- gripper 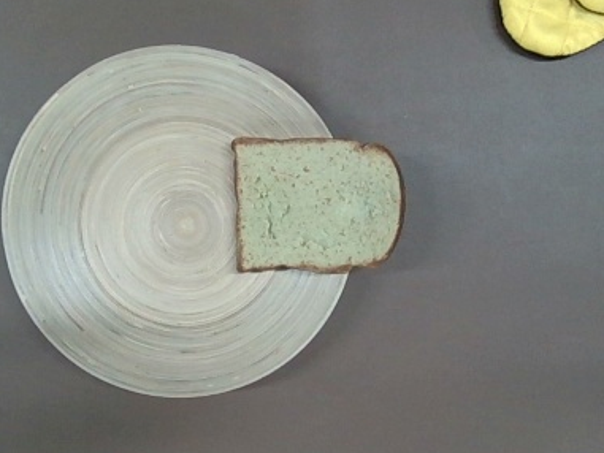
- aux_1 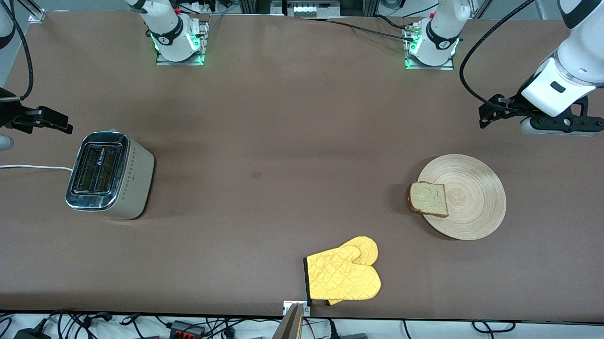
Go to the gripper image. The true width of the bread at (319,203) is 14.0 centimetres.
